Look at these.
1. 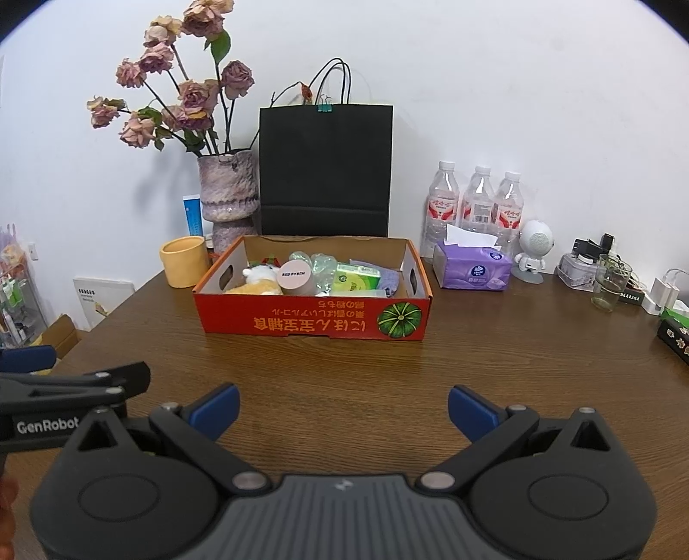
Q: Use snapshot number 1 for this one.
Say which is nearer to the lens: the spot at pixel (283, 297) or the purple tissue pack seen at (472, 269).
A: spot at pixel (283, 297)
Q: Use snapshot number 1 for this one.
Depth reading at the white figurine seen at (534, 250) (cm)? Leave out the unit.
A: 59.3
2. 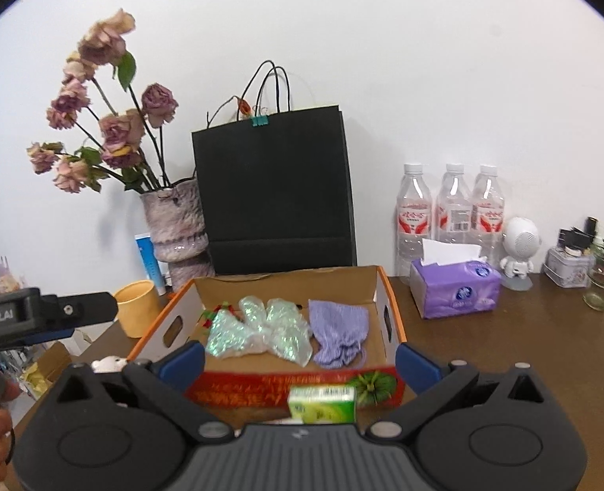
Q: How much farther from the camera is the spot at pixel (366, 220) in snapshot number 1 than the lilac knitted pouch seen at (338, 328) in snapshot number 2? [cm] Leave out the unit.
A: 18.4
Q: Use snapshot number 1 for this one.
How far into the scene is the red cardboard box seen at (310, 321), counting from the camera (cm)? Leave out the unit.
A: 42.7
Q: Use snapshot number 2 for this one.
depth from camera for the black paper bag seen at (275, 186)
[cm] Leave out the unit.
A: 44.8
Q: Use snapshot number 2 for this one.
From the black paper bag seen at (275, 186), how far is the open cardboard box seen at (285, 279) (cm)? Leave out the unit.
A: 15.0
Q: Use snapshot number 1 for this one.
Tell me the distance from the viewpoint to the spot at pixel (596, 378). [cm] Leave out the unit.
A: 35.8
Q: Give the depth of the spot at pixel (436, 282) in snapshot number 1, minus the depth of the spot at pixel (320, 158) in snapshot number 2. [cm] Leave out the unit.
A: 18.0
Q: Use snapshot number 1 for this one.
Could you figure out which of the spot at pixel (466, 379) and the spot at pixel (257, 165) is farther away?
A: spot at pixel (257, 165)
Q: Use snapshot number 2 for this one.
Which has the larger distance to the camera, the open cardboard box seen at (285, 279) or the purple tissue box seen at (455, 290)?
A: open cardboard box
